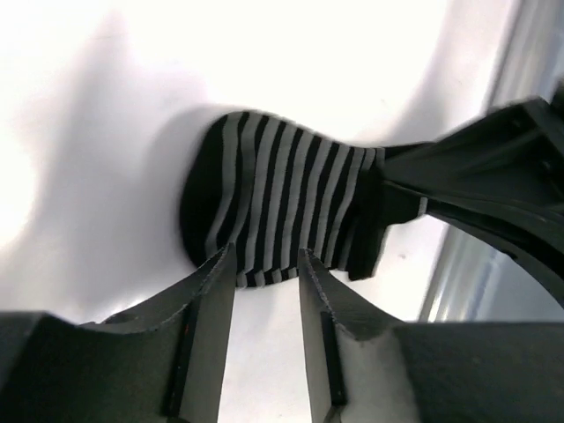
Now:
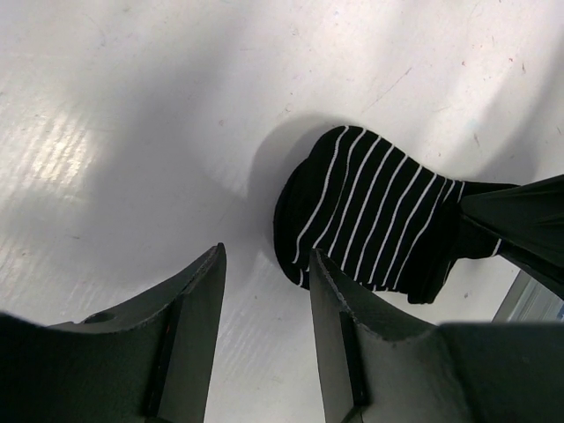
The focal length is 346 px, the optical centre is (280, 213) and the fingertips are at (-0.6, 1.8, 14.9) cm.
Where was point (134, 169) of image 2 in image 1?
out of view
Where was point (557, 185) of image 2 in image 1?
[469, 135]
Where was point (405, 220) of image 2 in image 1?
[325, 197]
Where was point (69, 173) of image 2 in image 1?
out of view
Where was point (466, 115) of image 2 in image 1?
[368, 78]
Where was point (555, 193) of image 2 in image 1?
[469, 143]
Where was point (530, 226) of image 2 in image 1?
[451, 180]
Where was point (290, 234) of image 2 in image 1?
[200, 233]
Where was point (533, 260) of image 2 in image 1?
[459, 212]
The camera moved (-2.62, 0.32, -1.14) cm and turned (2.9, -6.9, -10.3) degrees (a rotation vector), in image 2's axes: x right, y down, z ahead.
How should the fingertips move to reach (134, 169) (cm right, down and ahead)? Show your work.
Match in image 1: out of view, so can't triangulate
Depth ≈ 14.7 cm
Right of the camera = (x − centre x) × depth ÷ focal length = (134 − 280) × 14.7 ÷ 346 = -6.2 cm
Down from the camera = (y − centre y) × depth ÷ focal length = (169 − 213) × 14.7 ÷ 346 = -1.9 cm
Offset = (right, down, depth) − fingertips = (-6.2, -1.9, 14.7) − (-0.6, 1.8, 14.9) = (-5.6, -3.7, -0.2) cm
Between the fingers? no
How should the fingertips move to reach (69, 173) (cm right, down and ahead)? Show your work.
Match in image 1: out of view, so can't triangulate
Depth ≈ 13.7 cm
Right of the camera = (x − centre x) × depth ÷ focal length = (69 − 280) × 13.7 ÷ 346 = -8.4 cm
Down from the camera = (y − centre y) × depth ÷ focal length = (173 − 213) × 13.7 ÷ 346 = -1.6 cm
Offset = (right, down, depth) − fingertips = (-8.4, -1.6, 13.7) − (-0.6, 1.8, 14.9) = (-7.8, -3.4, -1.2) cm
Between the fingers? no
